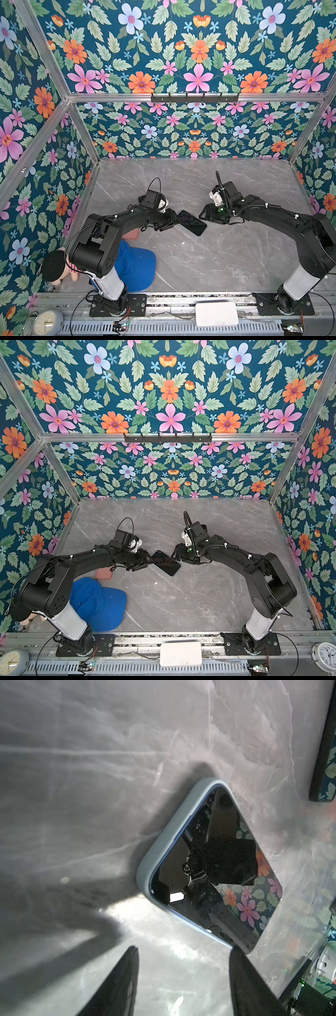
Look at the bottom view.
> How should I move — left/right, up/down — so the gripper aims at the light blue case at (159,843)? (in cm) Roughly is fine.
1 centimetre to the left, 5 centimetres up
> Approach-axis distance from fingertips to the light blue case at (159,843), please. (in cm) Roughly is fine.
3 centimetres
